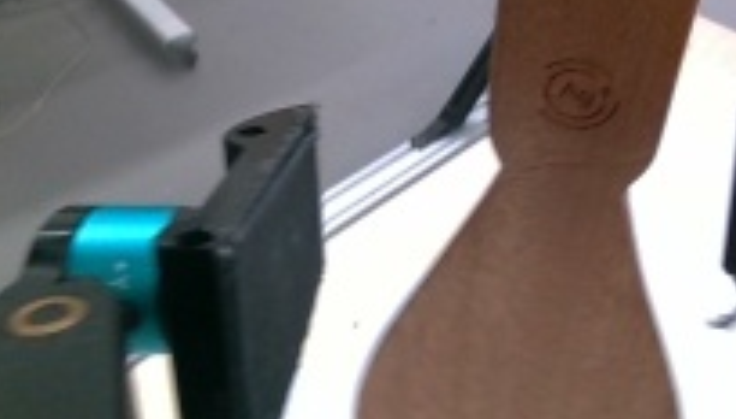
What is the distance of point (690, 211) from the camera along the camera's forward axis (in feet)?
1.74

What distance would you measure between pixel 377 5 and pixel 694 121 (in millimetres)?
1436

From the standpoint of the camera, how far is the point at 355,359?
0.46 m

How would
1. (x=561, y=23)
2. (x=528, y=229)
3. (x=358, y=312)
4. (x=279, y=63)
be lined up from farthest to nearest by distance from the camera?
(x=279, y=63)
(x=358, y=312)
(x=528, y=229)
(x=561, y=23)

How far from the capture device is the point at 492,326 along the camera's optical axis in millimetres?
142

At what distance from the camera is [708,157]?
57.1 cm

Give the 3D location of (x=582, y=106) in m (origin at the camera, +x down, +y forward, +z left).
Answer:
(-0.016, 0.115, -0.033)

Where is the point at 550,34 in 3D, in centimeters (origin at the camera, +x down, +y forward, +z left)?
(-2.6, 11.1, -2.7)

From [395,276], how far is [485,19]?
1506mm

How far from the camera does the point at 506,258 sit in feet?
0.44

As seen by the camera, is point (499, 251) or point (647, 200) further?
point (647, 200)

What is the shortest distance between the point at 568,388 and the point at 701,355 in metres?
0.35

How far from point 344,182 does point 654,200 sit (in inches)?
35.52

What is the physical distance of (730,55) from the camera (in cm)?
66.9

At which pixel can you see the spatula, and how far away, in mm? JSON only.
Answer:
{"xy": [571, 240], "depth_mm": 128}

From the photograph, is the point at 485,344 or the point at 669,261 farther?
the point at 669,261

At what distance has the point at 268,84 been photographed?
1.71m

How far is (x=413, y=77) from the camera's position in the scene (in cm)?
172.0
